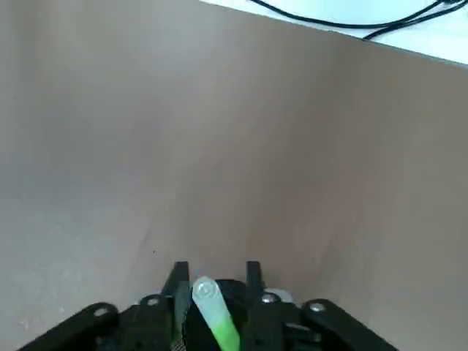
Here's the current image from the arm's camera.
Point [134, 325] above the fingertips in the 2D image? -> No.
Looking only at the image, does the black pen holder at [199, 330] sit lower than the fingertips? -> Yes.
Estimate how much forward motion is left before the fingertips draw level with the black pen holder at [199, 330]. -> Roughly 7.8 cm.
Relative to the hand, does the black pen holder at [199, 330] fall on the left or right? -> Left.
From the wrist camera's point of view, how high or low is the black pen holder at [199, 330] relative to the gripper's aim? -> Down by 8.9 cm.
